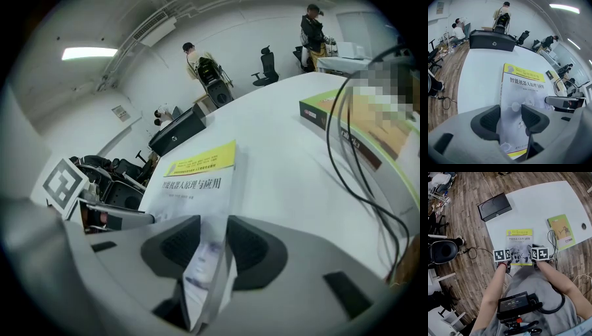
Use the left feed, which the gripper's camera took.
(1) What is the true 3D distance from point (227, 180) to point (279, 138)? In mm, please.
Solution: roughly 115 mm
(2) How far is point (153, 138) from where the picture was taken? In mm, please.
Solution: roughly 397 mm
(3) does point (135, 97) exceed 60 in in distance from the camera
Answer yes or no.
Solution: yes
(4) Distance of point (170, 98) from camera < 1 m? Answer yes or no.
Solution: no
